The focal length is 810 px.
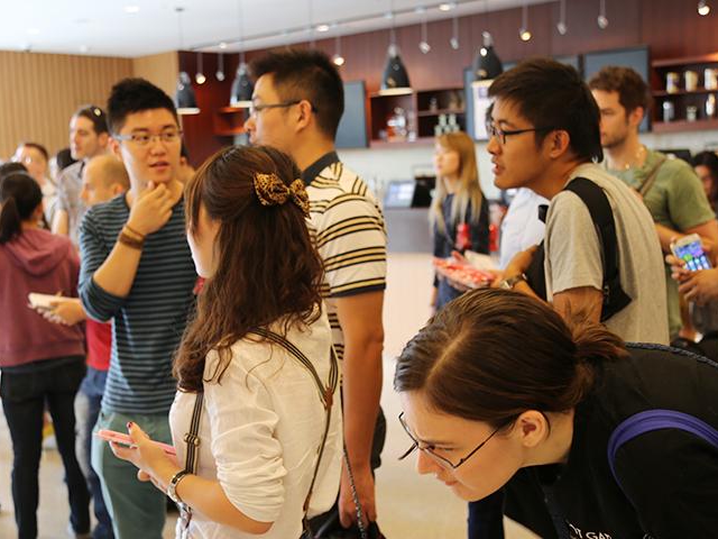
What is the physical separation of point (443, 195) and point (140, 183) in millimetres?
2920

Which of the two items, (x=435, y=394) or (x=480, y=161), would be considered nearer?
(x=435, y=394)

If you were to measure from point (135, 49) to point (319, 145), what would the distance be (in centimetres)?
1302

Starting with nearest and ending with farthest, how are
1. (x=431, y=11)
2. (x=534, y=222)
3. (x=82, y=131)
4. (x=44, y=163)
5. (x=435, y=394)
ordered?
(x=435, y=394) < (x=534, y=222) < (x=82, y=131) < (x=44, y=163) < (x=431, y=11)

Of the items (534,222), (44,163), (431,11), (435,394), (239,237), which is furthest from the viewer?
(431,11)

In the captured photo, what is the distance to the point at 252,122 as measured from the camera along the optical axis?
2.26m

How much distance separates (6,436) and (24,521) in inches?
76.1

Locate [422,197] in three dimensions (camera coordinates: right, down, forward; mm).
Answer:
(954, -1090, 12176)

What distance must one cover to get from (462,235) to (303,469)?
10.5 ft

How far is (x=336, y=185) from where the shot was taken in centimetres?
201

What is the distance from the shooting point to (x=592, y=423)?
3.41 ft

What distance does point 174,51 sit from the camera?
570 inches

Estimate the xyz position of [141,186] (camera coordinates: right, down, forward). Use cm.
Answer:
(-62, -24, 229)

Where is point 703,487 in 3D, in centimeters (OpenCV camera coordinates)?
(39, 25, 93)

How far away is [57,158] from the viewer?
19.8 feet

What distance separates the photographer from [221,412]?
140cm

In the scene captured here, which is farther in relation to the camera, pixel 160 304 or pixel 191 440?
pixel 160 304

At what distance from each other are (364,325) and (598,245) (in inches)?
22.3

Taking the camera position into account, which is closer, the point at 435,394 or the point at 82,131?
the point at 435,394

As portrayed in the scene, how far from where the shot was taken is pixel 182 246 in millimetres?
2183

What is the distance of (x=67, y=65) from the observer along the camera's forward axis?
14.0 meters

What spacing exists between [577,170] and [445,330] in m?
0.95

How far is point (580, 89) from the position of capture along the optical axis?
1903mm
